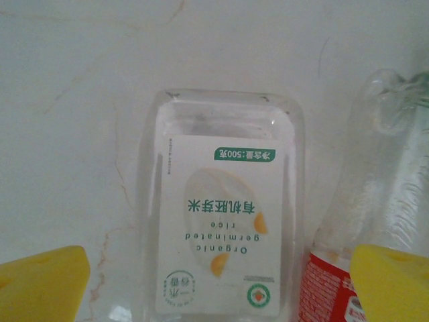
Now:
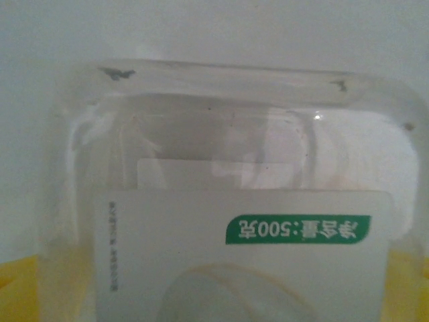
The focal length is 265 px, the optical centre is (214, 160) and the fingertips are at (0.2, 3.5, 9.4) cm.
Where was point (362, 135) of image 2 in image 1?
[268, 118]
